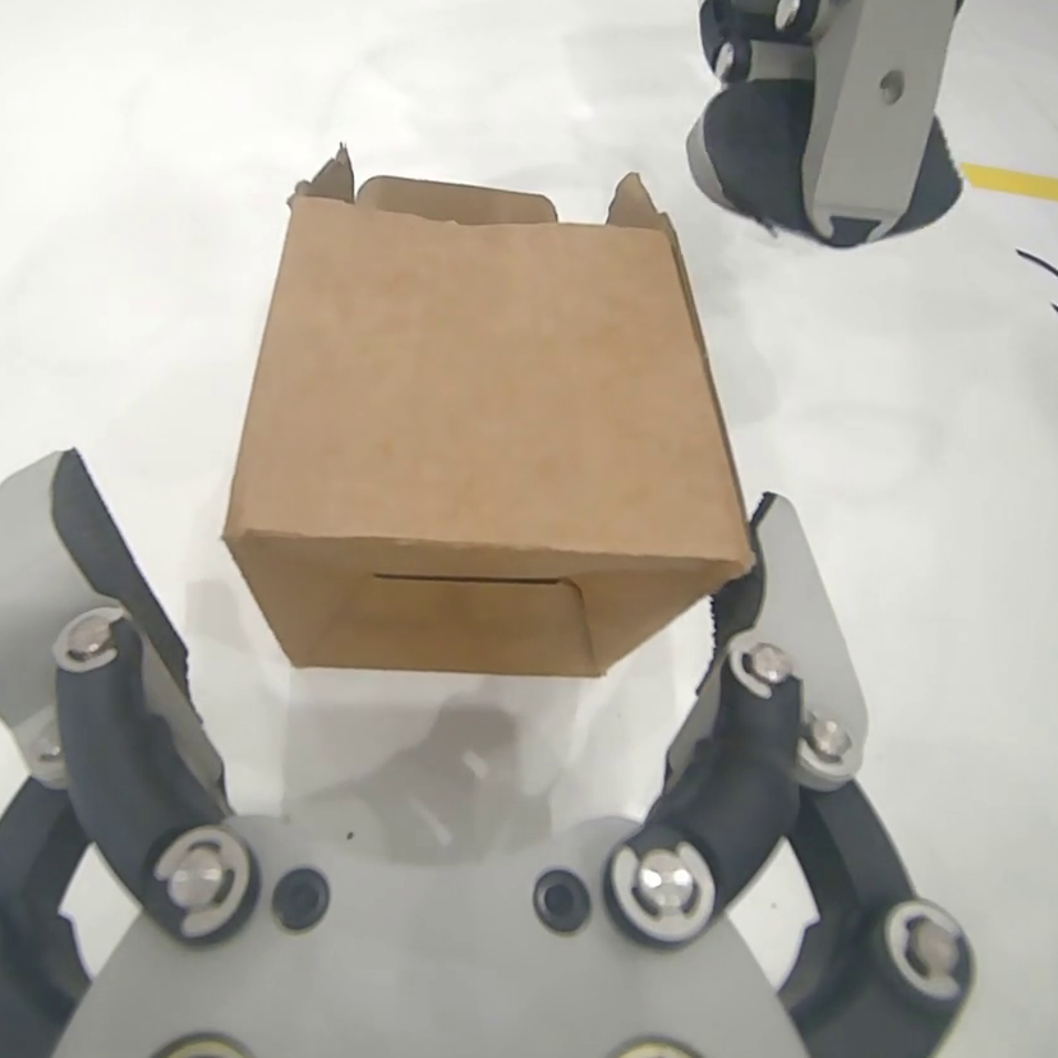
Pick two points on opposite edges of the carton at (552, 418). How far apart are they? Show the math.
Real span ≈ 7.7 cm
Edge pixels: (247, 408), (724, 425)
Span in the image = √((724 - 247)² + (425 - 408)²) = 477 px
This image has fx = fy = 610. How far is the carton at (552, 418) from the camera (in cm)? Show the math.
Depth = focal length · real span / span in the image = 610 · 7.7 / 477 = 9.8 cm
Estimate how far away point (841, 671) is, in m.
0.084
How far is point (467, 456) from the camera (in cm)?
9.3
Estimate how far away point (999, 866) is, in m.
0.141
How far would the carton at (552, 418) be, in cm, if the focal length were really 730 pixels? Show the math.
Depth = focal length · real span / span in the image = 730 · 7.7 / 477 = 11.8 cm
